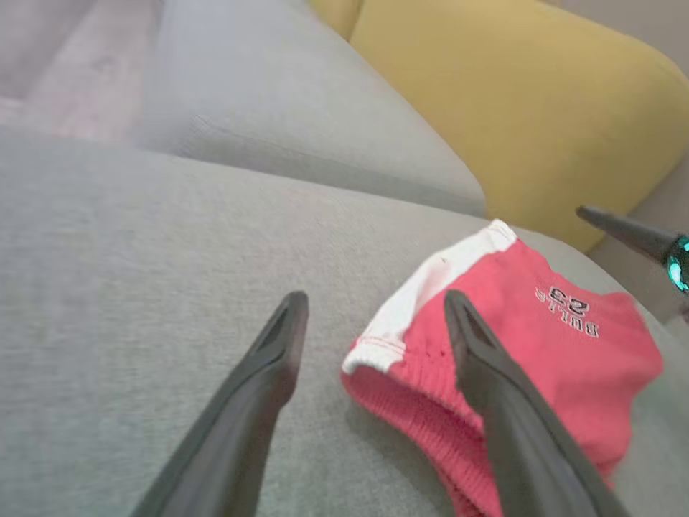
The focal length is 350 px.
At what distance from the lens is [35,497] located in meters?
0.092

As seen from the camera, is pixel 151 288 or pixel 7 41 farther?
pixel 7 41

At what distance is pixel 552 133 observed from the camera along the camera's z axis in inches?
23.14

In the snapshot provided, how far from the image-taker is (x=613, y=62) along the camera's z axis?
1.757 ft

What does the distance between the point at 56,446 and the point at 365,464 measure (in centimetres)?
10.1

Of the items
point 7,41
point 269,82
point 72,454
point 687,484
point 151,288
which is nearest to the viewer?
point 72,454

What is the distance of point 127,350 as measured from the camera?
0.130m

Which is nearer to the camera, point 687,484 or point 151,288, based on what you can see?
point 151,288

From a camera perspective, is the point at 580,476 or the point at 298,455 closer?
the point at 580,476

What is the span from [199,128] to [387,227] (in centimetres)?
24.8

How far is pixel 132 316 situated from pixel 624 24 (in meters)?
1.090

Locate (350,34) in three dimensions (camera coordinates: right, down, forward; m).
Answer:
(0.021, -0.721, 1.148)

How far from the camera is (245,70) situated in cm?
48.9

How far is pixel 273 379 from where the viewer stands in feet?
0.244

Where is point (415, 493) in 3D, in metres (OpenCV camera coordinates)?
(0.028, 0.095, 0.134)

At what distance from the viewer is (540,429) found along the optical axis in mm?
61

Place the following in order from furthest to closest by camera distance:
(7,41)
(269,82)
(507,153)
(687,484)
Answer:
(7,41)
(507,153)
(269,82)
(687,484)

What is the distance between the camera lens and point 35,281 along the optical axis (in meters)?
0.135

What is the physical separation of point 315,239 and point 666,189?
0.803 metres

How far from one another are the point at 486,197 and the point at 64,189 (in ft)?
2.153

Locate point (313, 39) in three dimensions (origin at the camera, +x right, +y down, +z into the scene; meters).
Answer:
(-0.067, -0.493, 0.809)

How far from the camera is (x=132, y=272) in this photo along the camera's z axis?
6.13 inches

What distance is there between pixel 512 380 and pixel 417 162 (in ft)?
1.813
